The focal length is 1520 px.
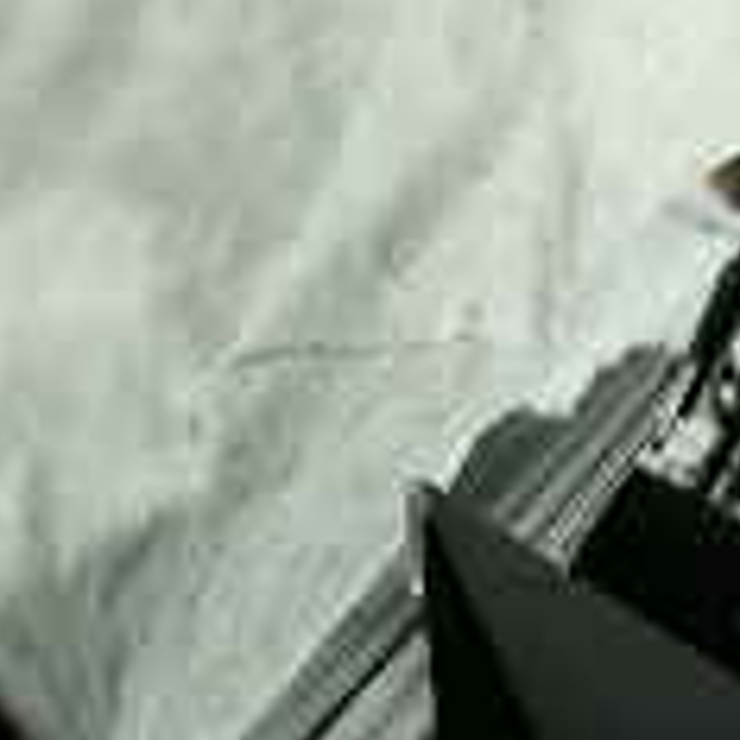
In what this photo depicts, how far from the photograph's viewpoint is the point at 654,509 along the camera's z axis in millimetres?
656

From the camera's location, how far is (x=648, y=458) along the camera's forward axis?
68.2 cm

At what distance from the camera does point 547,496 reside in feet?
1.851

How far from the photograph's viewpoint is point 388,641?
1.438 feet

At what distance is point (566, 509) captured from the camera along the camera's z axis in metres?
0.575

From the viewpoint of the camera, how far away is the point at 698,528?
2.143 feet

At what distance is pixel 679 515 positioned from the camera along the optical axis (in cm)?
65.7

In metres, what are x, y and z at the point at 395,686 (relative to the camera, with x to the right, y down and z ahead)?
(0.007, 0.091, 0.441)

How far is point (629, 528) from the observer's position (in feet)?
2.150

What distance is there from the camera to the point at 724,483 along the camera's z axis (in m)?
2.770
